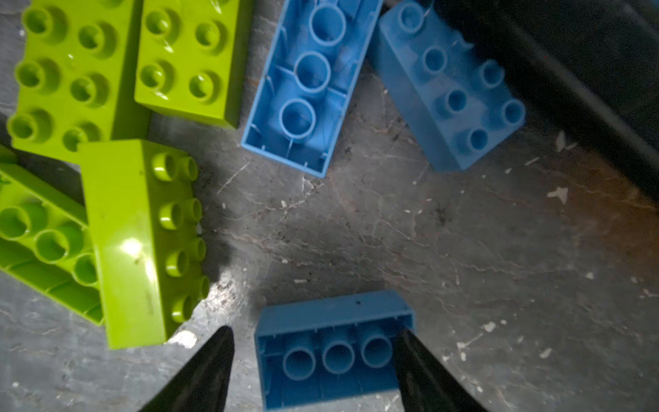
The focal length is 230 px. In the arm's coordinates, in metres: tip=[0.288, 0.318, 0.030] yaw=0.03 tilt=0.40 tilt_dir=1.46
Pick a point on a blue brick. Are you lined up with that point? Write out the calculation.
Blue brick: pixel (323, 342)
Going straight down, the gripper lands at: (312, 337)
Offset right in the image ≈ 0.004 m
Offset up in the image ≈ -0.001 m
Image right, in the arm's axes = (cos(yaw), sin(yaw)) = (cos(0.03), sin(0.03)) = (1.000, 0.030)
Image up, in the arm's axes = (-sin(yaw), cos(yaw)) = (-0.030, 1.000)
Move = offset right × image right + offset up × image up = 0.004 × (1.000, 0.030) + (-0.001) × (-0.030, 1.000) = (0.004, -0.001) m
Goal = tip + move = (0.288, 0.318) + (0.004, -0.001) = (0.292, 0.317) m
Length of the move = √(0.004² + (-0.001)²) = 0.004 m
Lined up (within 0.02 m)? 0.004 < 0.02, so yes
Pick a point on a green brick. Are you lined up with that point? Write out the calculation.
Green brick: pixel (138, 175)
Going straight down, the gripper lands at: (312, 337)
Offset right in the image ≈ -0.056 m
Offset up in the image ≈ 0.061 m
Image right, in the arm's axes = (cos(yaw), sin(yaw)) = (cos(0.03), sin(0.03)) = (1.000, 0.030)
Image up, in the arm's axes = (-sin(yaw), cos(yaw)) = (-0.030, 1.000)
Move = offset right × image right + offset up × image up = -0.056 × (1.000, 0.030) + 0.061 × (-0.030, 1.000) = (-0.058, 0.059) m
Goal = tip + move = (0.288, 0.318) + (-0.058, 0.059) = (0.230, 0.377) m
Length of the move = √((-0.058)² + 0.059²) = 0.083 m
Lined up (within 0.02 m)? 0.083 ≥ 0.02, so no
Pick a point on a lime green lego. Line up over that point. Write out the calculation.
Lime green lego: pixel (195, 35)
Going straight down, the gripper lands at: (312, 337)
Offset right in the image ≈ -0.040 m
Offset up in the image ≈ 0.105 m
Image right, in the arm's axes = (cos(yaw), sin(yaw)) = (cos(0.03), sin(0.03)) = (1.000, 0.030)
Image up, in the arm's axes = (-sin(yaw), cos(yaw)) = (-0.030, 1.000)
Move = offset right × image right + offset up × image up = -0.040 × (1.000, 0.030) + 0.105 × (-0.030, 1.000) = (-0.043, 0.104) m
Goal = tip + move = (0.288, 0.318) + (-0.043, 0.104) = (0.245, 0.422) m
Length of the move = √((-0.043)² + 0.104²) = 0.113 m
Already lined up (within 0.02 m)? 0.113 ≥ 0.02, so no
